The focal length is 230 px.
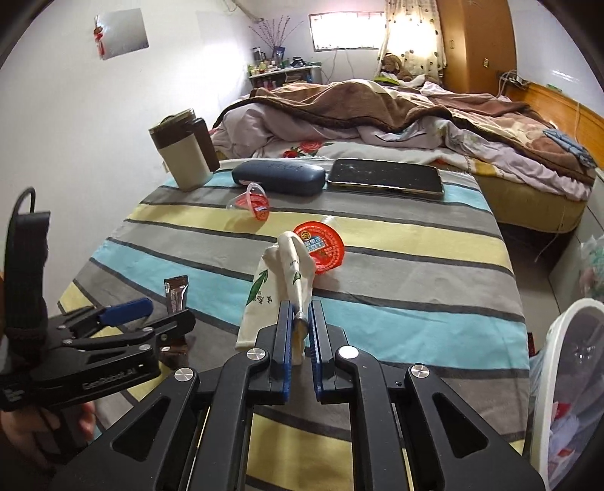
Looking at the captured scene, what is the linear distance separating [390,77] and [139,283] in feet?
8.680

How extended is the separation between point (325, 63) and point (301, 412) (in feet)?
9.636

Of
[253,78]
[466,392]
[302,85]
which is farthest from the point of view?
[253,78]

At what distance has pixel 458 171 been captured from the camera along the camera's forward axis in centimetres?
53.5

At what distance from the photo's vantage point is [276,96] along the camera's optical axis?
0.944m

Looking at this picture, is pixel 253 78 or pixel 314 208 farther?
pixel 253 78

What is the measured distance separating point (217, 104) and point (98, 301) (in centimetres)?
204.8

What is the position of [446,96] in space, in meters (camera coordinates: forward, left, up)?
(1.028, -0.985, 1.008)

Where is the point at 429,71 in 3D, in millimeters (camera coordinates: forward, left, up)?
(1615, -1433, 1923)

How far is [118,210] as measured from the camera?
1.065 m

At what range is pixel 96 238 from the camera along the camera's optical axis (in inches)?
37.13

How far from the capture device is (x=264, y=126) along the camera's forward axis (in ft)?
2.265

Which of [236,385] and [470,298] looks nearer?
[236,385]

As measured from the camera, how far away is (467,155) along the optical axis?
1.820ft

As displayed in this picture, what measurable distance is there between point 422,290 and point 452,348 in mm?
55

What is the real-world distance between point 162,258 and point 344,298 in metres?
0.213

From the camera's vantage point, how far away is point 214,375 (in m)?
0.071

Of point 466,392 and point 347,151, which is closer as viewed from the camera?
point 466,392

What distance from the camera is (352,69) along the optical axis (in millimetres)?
1973

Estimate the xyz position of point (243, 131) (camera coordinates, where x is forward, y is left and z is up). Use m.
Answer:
(0.654, 0.164, 0.376)

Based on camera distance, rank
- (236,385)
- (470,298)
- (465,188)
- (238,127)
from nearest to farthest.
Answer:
(236,385), (470,298), (465,188), (238,127)

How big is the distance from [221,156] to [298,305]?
2.546 ft

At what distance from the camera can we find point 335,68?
2.014 meters
